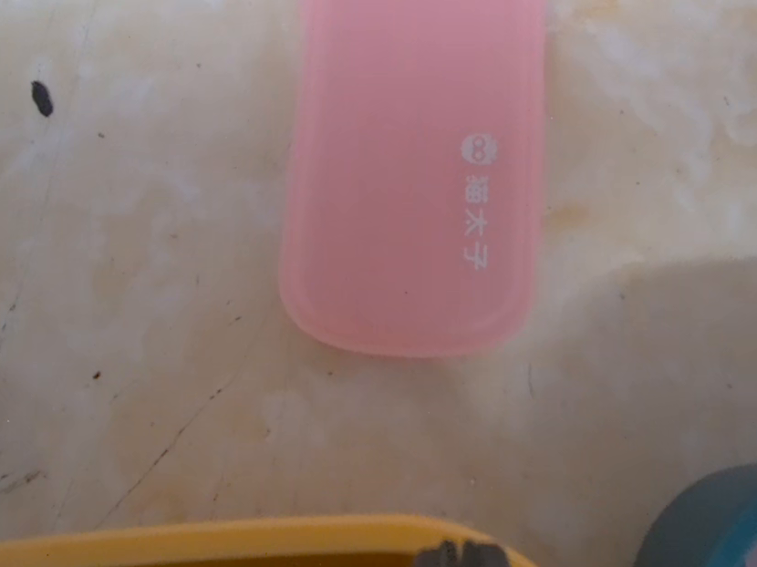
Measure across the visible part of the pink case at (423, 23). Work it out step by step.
Actual span ≈ 7.7 cm
Edge pixels: (302, 14), (545, 33)
Span in the image = √((545 − 302)² + (33 − 14)²) = 244 px
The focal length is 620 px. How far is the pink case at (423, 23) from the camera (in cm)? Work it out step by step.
Distance from the camera = focal length × actual span ÷ span in the image = 620 × 7.7 ÷ 244 = 19.6 cm
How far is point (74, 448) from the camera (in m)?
0.176
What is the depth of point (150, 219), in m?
0.191
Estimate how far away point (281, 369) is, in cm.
18.4
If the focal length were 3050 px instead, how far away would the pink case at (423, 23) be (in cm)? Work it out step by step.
Distance from the camera = focal length × actual span ÷ span in the image = 3050 × 7.7 ÷ 244 = 96.2 cm
